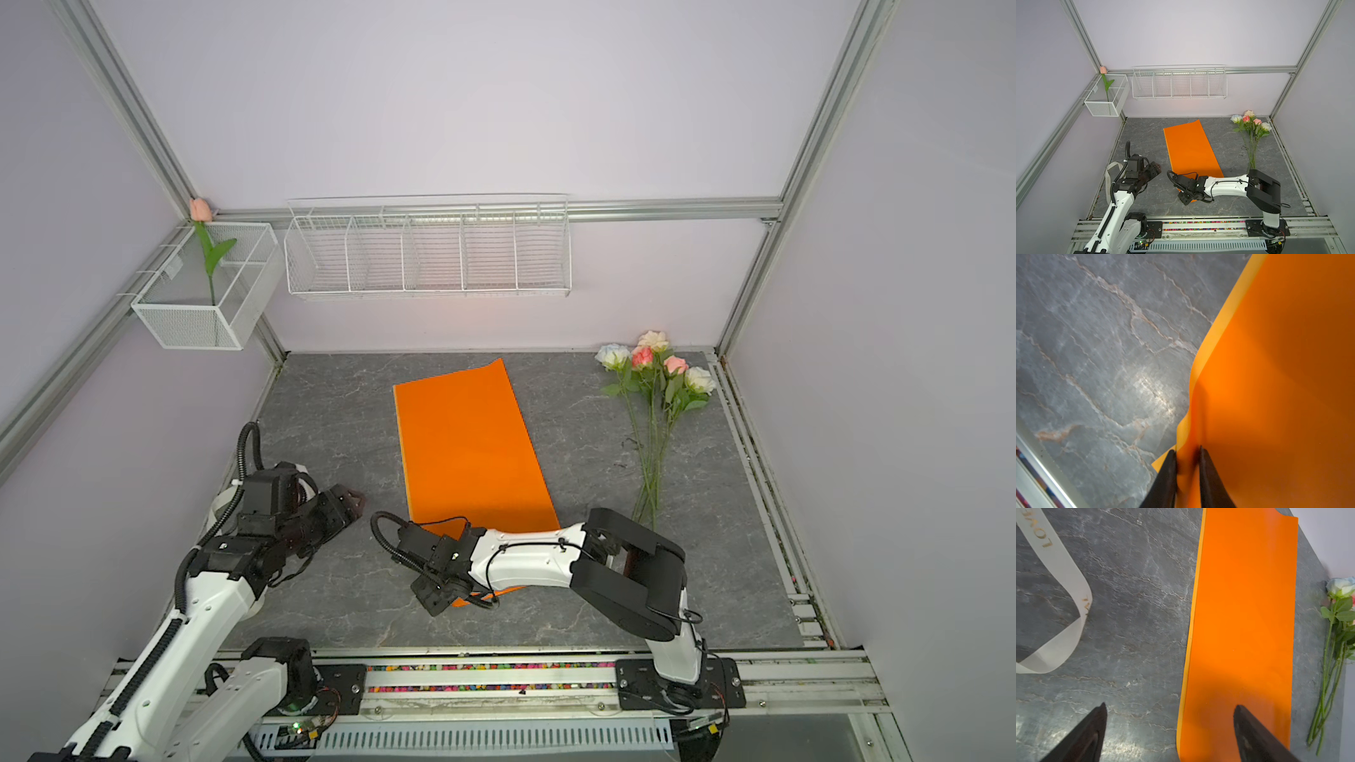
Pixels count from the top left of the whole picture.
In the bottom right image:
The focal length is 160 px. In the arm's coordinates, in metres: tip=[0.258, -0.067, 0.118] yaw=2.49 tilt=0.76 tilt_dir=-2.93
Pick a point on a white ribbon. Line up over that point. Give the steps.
White ribbon: at (1062, 564)
Spot straight below the gripper: (1114, 678)
Gap right in the image: about -0.055 m
Gap up in the image: about 0.113 m
Image right, in the arm's axes = (cos(yaw), sin(yaw)) = (cos(2.49), sin(2.49)) = (-0.795, 0.606)
Image up, in the arm's axes = (-sin(yaw), cos(yaw)) = (-0.606, -0.795)
Move = gap right * image right + gap up * image up = -0.055 * (-0.795, 0.606) + 0.113 * (-0.606, -0.795) = (-0.025, -0.123) m
Goal = tip + move = (0.258, -0.067) + (-0.025, -0.123) = (0.233, -0.190) m
Distance to move = sqrt((-0.025)^2 + (-0.123)^2) = 0.126 m
Lined up already (within 0.02 m)? 0.126 >= 0.02, so no
